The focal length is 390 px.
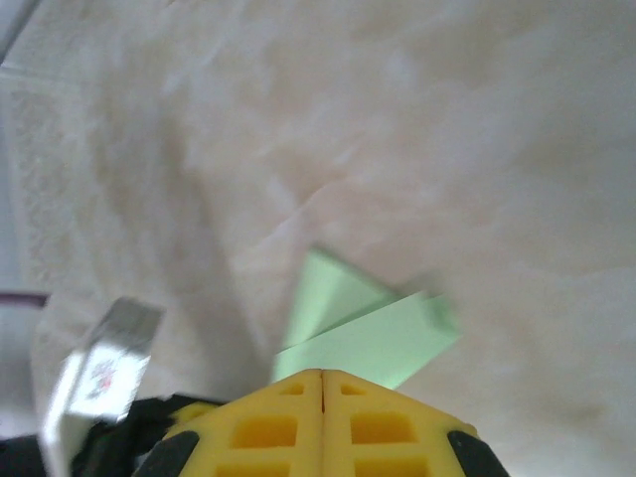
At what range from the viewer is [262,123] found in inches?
8.38

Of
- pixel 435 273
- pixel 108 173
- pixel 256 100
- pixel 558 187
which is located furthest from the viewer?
pixel 108 173

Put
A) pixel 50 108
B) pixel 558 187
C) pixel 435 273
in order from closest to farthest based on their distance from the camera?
pixel 558 187
pixel 435 273
pixel 50 108

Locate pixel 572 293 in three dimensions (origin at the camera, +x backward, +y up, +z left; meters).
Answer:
(-0.125, -0.016, -0.082)

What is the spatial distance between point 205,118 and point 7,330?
629mm

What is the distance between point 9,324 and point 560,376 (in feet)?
2.573

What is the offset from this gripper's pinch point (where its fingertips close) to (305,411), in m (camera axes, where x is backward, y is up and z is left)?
(0.023, 0.005, 0.003)

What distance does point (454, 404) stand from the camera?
15.5 cm

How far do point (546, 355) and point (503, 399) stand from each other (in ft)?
0.079

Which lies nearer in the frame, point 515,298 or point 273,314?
point 515,298

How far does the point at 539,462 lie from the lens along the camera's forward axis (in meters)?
0.136

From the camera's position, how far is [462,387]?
0.152 meters

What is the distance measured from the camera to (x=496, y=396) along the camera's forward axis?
0.471ft

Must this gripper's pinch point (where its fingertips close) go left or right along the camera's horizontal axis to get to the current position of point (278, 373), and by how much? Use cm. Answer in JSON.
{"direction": "left", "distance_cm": 2.3}

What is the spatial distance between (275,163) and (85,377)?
0.434 ft

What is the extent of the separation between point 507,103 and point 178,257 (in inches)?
9.11

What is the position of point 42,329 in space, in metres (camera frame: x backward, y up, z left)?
(-0.537, -0.120, 0.384)

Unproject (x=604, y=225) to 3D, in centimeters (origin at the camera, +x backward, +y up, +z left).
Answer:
(-11.8, 0.5, -8.8)

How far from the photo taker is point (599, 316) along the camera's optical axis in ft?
0.397

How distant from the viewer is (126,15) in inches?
11.92

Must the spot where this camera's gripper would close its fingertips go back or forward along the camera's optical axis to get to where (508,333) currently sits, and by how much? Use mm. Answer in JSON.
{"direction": "forward", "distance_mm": 46}

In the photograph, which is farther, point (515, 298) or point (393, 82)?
point (393, 82)

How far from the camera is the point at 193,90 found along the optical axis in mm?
253

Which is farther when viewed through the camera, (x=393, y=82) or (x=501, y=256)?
(x=393, y=82)

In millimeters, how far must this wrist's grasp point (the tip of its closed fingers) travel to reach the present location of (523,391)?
86

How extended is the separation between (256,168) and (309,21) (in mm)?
78

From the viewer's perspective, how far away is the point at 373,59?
16.5 centimetres
